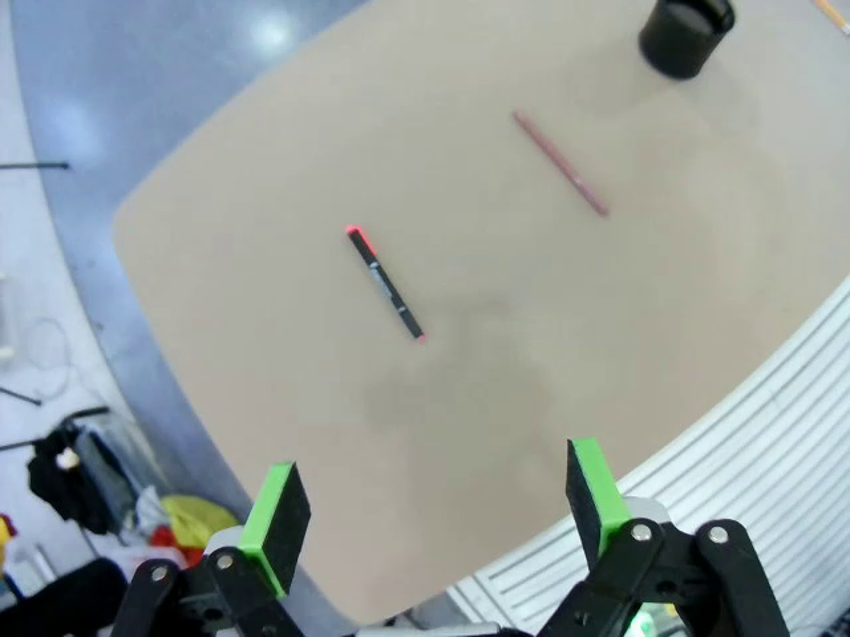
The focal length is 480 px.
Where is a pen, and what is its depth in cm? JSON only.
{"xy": [352, 231], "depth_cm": 47.6}
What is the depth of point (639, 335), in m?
0.452
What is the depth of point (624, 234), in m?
0.454
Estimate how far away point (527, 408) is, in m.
0.465
